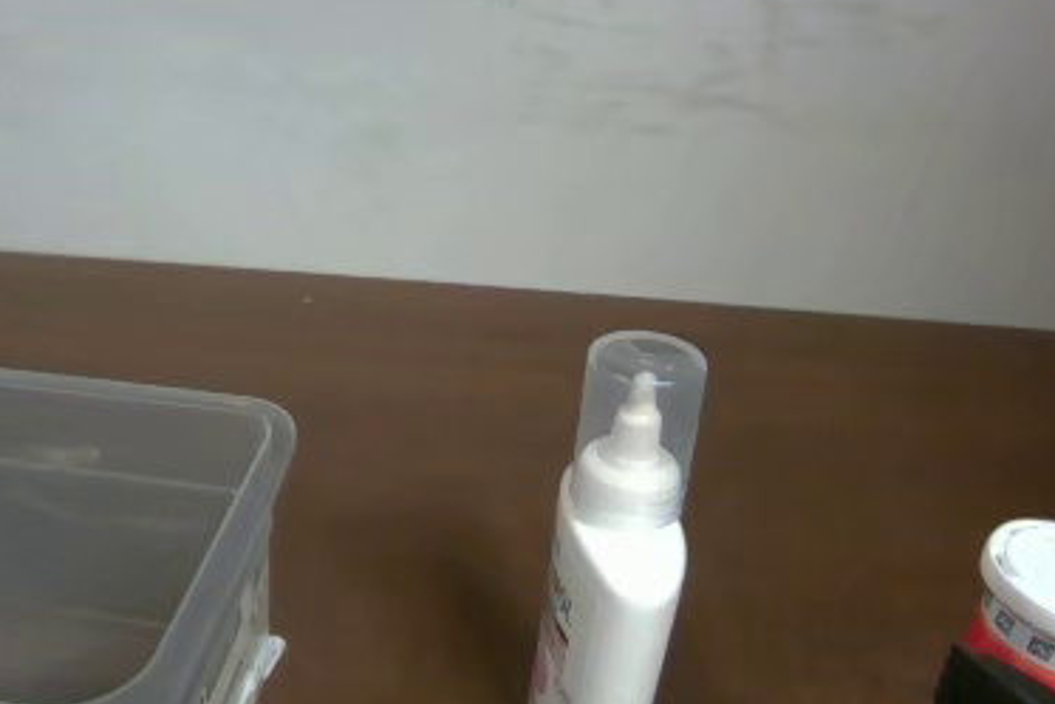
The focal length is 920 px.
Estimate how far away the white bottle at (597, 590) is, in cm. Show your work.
True size ≈ 3.5 cm
Edge pixels: (549, 583), (675, 602)
Size in the image = √((675 − 549)² + (602 − 583)²) = 127 px
Distance = focal length × true size / size in the image = 920 × 3.5 / 127 = 25.4 cm
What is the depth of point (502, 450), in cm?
45.2
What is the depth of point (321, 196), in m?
0.614
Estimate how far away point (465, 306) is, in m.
0.600
